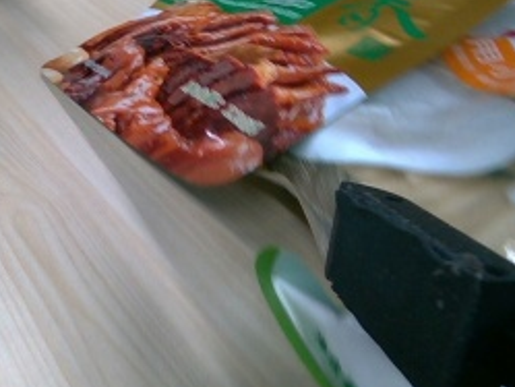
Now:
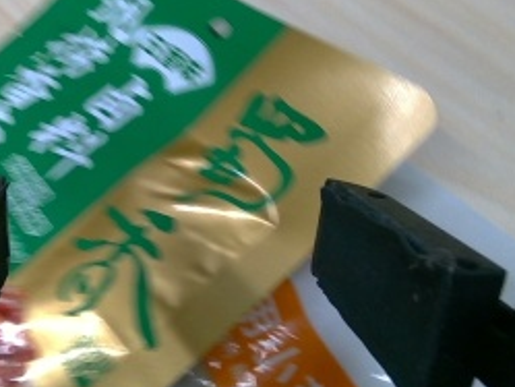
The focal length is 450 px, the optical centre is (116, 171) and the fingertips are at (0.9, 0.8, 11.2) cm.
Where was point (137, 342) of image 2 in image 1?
[408, 37]
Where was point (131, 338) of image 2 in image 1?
[402, 36]
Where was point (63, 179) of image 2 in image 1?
out of view
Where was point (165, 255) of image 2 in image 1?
[415, 3]
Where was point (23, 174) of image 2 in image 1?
out of view
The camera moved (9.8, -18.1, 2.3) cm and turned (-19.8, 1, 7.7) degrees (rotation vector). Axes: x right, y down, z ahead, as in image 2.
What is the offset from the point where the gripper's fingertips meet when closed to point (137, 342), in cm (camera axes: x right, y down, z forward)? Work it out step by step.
Match in image 1: (408, 37)
Lens distortion: small
With the camera's turn undone = (408, 37) rotated by (19.8, -1, -7.7) degrees = (420, -206)
Parallax in y = -206 − 342 = -548 px
Pixels from centre = -206 − 171 = -377 px
Depth = (focal length × move down − pixels from centre × move ahead) ÷ parallax = (450 × (-18.1) − (-377) × 2.3) ÷ (-548) = (-8145 − (-867.1)) ÷ (-548) = -7277.9 ÷ (-548) = 13.3 cm
Right of the camera = (x − centre x) × depth ÷ focal length = (137 − 116) × 13.3 ÷ 450 = 0.6 cm
Down from the camera = (y − centre y) × depth ÷ focal length = (342 − 171) × 13.3 ÷ 450 = 5.1 cm
From the fingertips = (right, down, depth) − fingertips = (0.6, 5.1, 13.3) − (0.9, 0.8, 11.2) = (-0.3, 4.3, 2.1) cm
Between the fingers? no
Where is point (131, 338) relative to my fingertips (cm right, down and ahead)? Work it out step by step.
Match in image 1: (402, 36)
Lens distortion: small
With the camera's turn undone = (402, 36) rotated by (19.8, -1, -7.7) degrees = (413, -207)
Parallax in y = -207 − 338 = -545 px
Pixels from centre = -207 − 171 = -378 px
Depth = (focal length × move down − pixels from centre × move ahead) ÷ parallax = (450 × (-18.1) − (-378) × 2.3) ÷ (-545) = (-8145 − (-869.4)) ÷ (-545) = -7275.6 ÷ (-545) = 13.3 cm
Right of the camera = (x − centre x) × depth ÷ focal length = (131 − 116) × 13.3 ÷ 450 = 0.4 cm
Down from the camera = (y − centre y) × depth ÷ focal length = (338 − 171) × 13.3 ÷ 450 = 4.9 cm
From the fingertips = (right, down, depth) − fingertips = (0.4, 4.9, 13.3) − (0.9, 0.8, 11.2) = (-0.5, 4.1, 2.1) cm
Between the fingers? no
